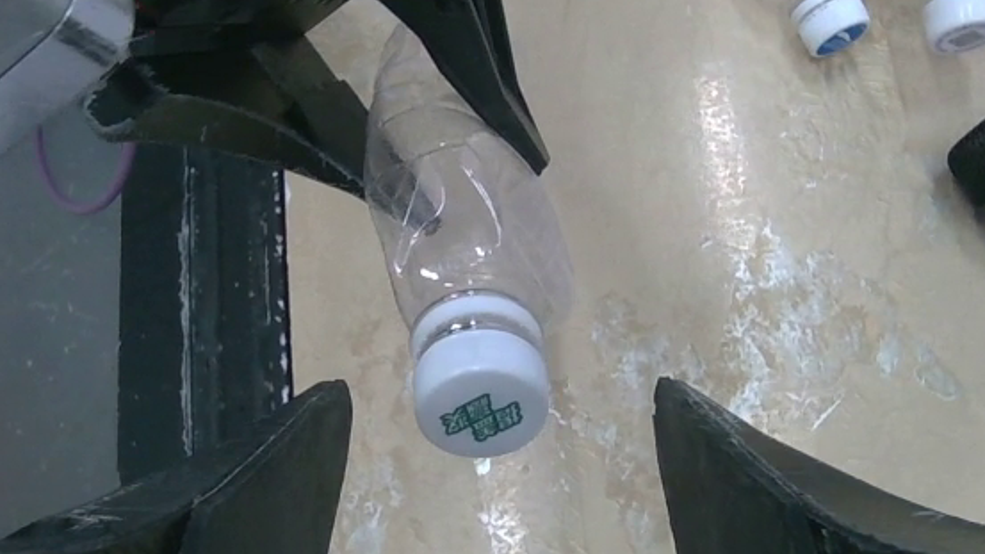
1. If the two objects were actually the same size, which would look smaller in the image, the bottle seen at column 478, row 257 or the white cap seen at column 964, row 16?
the white cap
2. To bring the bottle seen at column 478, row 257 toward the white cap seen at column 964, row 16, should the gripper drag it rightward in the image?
yes
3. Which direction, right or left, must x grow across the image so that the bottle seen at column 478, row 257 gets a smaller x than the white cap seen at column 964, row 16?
right
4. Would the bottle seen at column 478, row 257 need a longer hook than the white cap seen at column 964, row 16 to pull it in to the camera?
no
